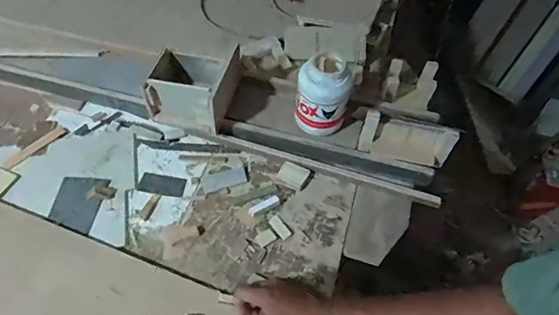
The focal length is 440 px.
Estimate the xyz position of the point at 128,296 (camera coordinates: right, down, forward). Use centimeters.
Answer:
(-23.9, 21.9, 69.2)

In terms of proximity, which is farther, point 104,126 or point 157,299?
point 104,126

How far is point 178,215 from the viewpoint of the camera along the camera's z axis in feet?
2.616

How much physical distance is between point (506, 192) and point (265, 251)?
1.280 metres

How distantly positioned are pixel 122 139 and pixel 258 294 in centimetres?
47.3

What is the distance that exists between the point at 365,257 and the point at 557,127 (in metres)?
1.795

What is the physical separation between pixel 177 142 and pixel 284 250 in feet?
1.042

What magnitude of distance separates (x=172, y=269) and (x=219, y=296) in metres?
0.099

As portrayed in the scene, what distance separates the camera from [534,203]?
1.660m

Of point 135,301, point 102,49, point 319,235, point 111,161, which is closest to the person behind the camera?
point 135,301

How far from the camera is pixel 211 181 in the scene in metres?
0.831

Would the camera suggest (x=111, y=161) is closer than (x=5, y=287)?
No

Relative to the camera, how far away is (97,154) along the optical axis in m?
0.861

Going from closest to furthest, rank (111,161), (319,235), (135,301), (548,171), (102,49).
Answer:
(135,301)
(319,235)
(111,161)
(102,49)
(548,171)

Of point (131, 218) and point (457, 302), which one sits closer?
point (457, 302)

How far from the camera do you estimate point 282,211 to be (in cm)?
80.1

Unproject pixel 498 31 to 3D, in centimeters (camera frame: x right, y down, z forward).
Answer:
(93.5, -53.9, 188.0)

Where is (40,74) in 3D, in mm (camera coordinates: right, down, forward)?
(-533, -186, 951)

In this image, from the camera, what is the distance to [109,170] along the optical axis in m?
0.838

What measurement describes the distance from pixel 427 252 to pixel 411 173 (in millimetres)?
590

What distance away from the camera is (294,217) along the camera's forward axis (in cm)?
79.7

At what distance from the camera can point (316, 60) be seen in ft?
2.454

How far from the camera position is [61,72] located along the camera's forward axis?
0.955m
